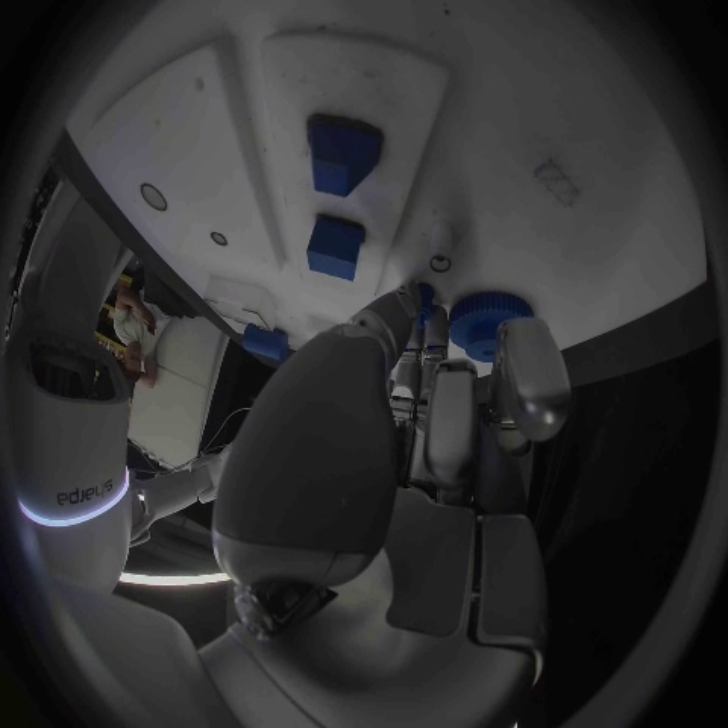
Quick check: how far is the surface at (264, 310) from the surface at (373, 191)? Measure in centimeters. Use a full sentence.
Between the surface at (264, 310) and the surface at (373, 191), the distance is 15.3cm.
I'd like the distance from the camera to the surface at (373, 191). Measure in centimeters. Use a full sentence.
Along the camera's viewing axis, the surface at (373, 191) is 6.8cm out.
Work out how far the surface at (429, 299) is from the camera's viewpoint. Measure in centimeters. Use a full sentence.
In camera coordinates, the surface at (429, 299) has a depth of 13.5cm.
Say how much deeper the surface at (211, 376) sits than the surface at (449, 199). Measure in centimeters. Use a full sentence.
From the camera, the surface at (211, 376) is more distant than the surface at (449, 199) by 125.8cm.
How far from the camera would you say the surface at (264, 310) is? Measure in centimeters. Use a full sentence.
The camera sees the surface at (264, 310) at a depth of 18.3cm.
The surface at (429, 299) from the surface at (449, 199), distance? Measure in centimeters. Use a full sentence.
The real-world distance between the surface at (429, 299) and the surface at (449, 199) is approximately 6.7cm.
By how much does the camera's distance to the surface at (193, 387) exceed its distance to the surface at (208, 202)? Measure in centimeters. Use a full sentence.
The surface at (193, 387) sits deeper in the scene than the surface at (208, 202), by 119.1cm.
